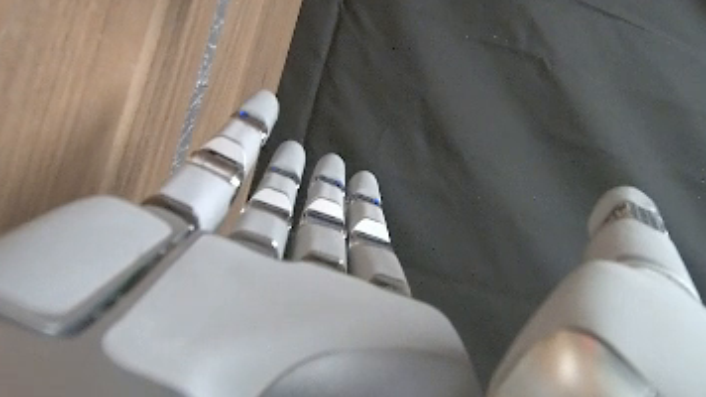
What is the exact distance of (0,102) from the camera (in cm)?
14.2

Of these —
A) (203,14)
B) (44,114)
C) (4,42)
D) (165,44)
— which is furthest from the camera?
(203,14)

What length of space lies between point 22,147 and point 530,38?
581 mm

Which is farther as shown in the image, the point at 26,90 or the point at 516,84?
the point at 516,84

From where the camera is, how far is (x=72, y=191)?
193mm

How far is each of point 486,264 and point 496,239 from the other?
0.035 meters

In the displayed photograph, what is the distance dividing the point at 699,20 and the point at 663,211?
257 millimetres

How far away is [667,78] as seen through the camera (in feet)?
1.922

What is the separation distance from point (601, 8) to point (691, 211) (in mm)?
290

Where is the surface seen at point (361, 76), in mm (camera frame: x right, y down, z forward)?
(13, -150, 571)

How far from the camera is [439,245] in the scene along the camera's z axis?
0.588 m

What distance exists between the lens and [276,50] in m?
0.478

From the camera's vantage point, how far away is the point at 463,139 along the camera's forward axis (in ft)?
1.904

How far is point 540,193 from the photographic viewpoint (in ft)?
1.930

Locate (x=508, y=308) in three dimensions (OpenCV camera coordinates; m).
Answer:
(0.211, 0.135, 0.597)

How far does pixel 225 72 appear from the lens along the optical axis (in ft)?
1.102

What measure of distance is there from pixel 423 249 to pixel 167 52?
42.3 cm

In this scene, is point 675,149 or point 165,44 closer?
point 165,44

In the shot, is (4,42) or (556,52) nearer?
(4,42)

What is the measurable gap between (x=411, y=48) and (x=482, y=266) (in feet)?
0.939

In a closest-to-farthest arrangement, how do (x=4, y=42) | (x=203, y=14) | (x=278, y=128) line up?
(x=4, y=42)
(x=203, y=14)
(x=278, y=128)

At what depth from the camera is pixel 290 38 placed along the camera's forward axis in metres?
0.529

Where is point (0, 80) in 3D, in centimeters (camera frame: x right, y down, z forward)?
(-10.8, -3.4, 13.9)
